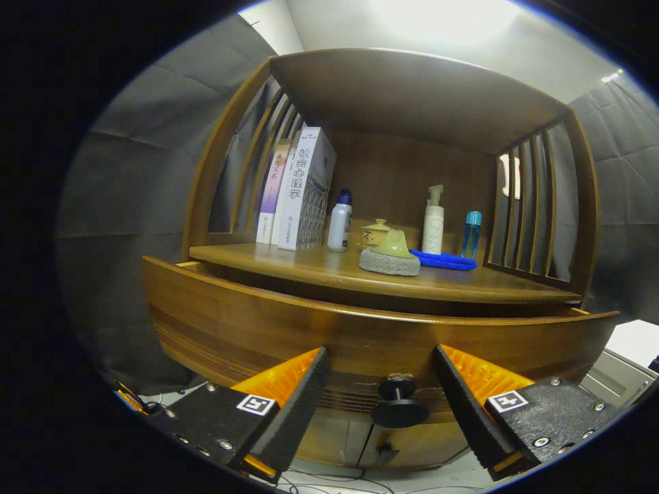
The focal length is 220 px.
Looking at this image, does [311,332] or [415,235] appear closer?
[311,332]

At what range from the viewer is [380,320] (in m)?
0.13

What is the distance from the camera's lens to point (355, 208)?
551 millimetres

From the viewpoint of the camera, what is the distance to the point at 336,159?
55.7 cm

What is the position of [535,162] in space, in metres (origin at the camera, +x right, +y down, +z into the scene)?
(0.395, -0.210, 0.275)

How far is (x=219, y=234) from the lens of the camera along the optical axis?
1.022 ft

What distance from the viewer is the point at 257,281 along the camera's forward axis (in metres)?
0.24

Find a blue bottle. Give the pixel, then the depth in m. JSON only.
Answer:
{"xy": [471, 232], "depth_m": 0.405}

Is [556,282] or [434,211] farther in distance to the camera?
[434,211]

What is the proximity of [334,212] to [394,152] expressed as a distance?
0.28 m

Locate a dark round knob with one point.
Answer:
[398,403]

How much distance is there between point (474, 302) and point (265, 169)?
408mm

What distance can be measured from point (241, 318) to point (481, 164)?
0.66 metres

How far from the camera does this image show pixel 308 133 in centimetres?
34.6

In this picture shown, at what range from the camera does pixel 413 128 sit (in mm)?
453

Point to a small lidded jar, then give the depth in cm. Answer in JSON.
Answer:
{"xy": [374, 232], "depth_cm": 42.1}

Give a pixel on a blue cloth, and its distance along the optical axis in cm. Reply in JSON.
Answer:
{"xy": [445, 261], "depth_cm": 36.0}

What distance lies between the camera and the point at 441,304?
0.20 meters

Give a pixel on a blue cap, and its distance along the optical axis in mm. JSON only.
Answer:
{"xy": [344, 197], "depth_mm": 425}

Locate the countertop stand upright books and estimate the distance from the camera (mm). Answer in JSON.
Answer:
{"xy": [305, 193], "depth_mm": 357}

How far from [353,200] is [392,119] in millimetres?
253

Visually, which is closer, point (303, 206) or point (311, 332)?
point (311, 332)

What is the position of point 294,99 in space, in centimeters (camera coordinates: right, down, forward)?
(-10.1, -36.5, 38.7)
